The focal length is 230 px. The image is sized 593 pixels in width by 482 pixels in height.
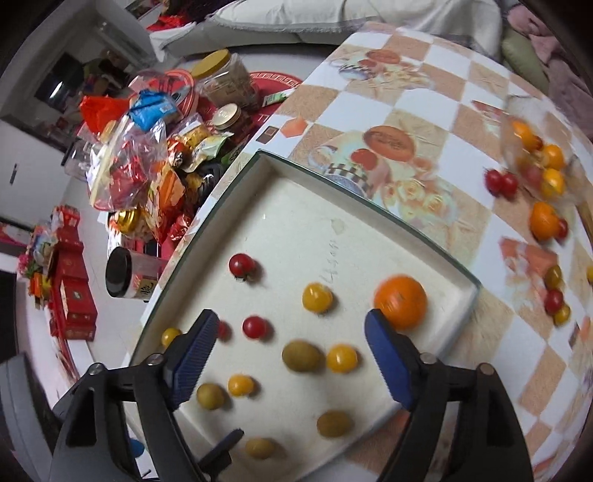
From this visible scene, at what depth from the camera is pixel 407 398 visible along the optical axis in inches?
2.33

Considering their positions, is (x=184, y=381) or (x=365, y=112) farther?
(x=365, y=112)

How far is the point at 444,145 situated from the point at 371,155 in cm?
7.9

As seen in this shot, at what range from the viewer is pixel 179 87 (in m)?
0.57

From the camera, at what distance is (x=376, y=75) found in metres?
0.21

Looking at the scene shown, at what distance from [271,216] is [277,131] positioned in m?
0.11

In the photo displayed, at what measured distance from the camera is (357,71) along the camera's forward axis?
21.7cm

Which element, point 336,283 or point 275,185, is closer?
point 336,283

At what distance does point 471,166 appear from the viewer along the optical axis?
0.15 meters

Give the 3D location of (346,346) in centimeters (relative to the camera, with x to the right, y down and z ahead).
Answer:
(4.0, 6.6, 15.0)

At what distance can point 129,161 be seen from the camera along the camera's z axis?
0.41 metres

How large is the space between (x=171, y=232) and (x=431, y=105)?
0.50 metres

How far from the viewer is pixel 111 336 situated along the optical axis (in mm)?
1060

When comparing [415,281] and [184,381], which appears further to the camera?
[415,281]

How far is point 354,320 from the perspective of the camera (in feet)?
0.54

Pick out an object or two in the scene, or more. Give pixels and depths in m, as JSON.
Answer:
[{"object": "orange", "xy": [400, 301], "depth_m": 0.130}]

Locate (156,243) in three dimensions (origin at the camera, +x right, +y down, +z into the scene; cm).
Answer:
(-35.3, -2.6, 52.7)

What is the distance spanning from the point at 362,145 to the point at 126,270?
15.69 inches
